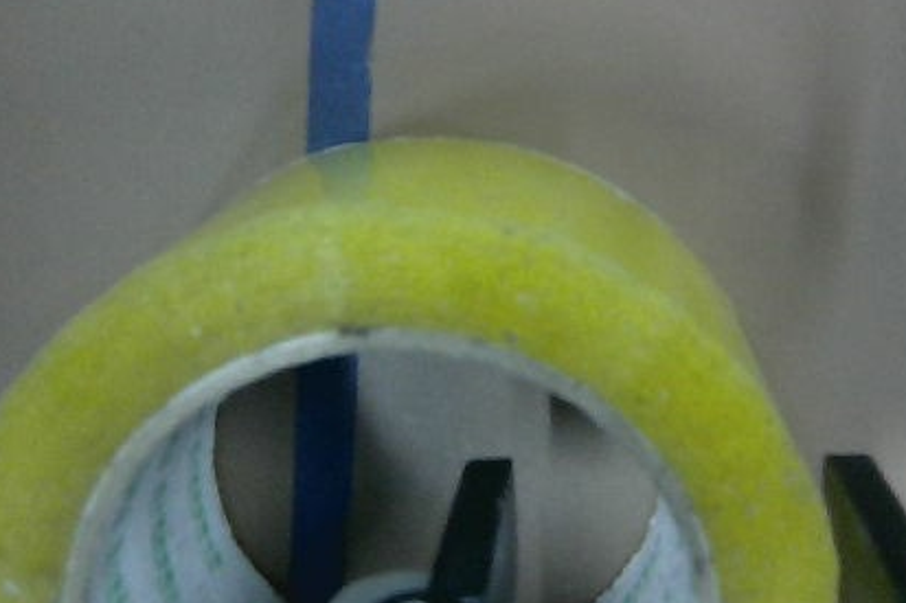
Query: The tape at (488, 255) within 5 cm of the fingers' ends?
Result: No.
